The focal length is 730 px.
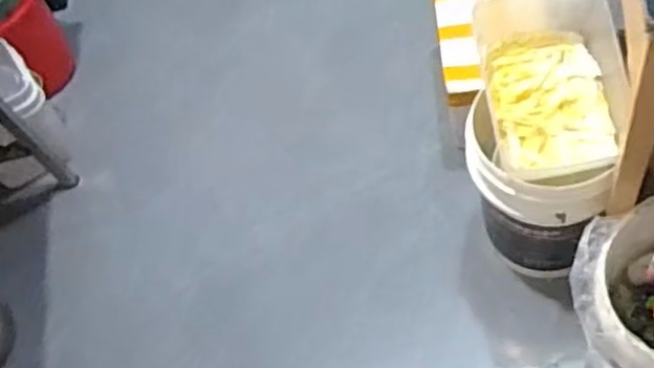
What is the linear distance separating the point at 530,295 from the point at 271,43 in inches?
43.66

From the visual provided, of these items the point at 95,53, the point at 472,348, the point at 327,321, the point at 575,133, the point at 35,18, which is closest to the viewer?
the point at 575,133

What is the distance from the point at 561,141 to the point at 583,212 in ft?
0.448

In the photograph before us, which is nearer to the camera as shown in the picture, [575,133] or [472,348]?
[575,133]

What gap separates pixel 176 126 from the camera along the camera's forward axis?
2029mm

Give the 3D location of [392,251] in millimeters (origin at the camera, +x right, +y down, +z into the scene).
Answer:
(152, 153, 1660)

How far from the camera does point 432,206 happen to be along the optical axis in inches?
66.28

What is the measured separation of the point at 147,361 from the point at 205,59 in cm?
90.1

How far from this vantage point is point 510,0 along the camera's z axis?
4.840 feet

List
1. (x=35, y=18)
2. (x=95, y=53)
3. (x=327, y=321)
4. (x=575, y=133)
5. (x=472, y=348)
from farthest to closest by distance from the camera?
(x=95, y=53), (x=35, y=18), (x=327, y=321), (x=472, y=348), (x=575, y=133)

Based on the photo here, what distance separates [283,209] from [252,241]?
11.1 centimetres

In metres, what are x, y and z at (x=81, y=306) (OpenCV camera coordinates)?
(-0.519, 0.269, 1.704)

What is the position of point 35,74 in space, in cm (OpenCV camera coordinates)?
(-67.1, -25.5, 189.9)

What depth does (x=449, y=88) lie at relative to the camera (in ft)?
5.182

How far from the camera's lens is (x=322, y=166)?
186.5cm

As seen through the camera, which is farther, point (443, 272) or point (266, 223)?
point (266, 223)

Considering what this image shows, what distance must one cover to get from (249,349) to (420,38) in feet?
3.110

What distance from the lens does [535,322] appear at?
1417 millimetres

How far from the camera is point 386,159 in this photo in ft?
5.980

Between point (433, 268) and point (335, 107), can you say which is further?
point (335, 107)

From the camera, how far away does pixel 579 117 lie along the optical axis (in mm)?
1276

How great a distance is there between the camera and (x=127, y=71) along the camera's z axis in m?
2.143

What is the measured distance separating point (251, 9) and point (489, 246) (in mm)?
1147
